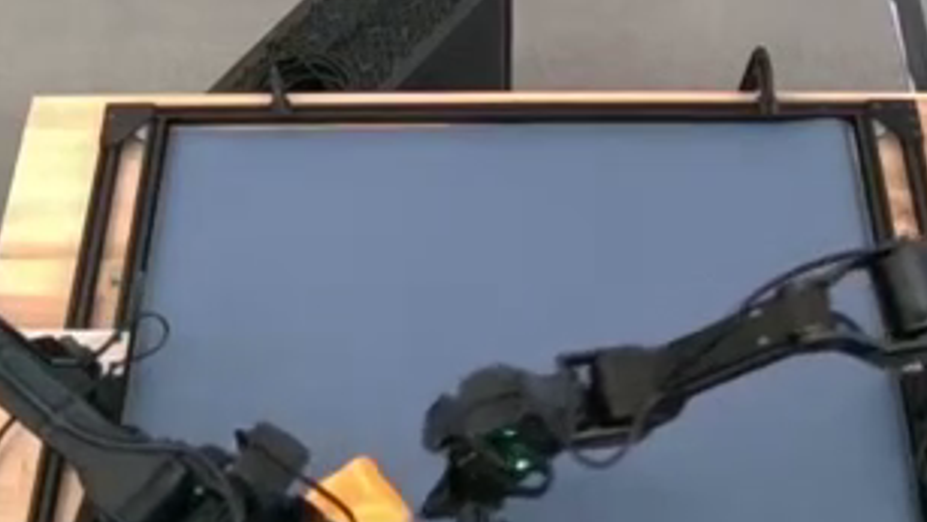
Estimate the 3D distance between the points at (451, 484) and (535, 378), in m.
0.165
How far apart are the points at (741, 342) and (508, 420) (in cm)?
19.6
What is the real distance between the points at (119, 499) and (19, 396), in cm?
10.5
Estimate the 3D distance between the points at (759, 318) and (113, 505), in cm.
50.4
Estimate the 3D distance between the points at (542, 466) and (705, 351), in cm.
20.2
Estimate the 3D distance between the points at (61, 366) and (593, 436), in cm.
49.4
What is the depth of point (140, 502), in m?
0.722
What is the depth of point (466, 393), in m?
0.960
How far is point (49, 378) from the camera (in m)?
0.692
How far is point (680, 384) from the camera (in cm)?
77.6
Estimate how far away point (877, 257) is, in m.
0.737
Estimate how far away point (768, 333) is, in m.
0.724
